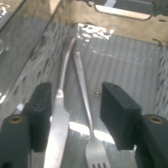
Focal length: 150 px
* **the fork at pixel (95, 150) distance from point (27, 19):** 19.2 cm
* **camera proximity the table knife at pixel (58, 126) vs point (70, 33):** the table knife at pixel (58, 126)
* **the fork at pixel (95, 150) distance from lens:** 18.2 cm
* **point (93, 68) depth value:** 23.5 cm
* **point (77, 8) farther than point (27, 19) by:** 4.7 cm
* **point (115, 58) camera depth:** 24.7 cm
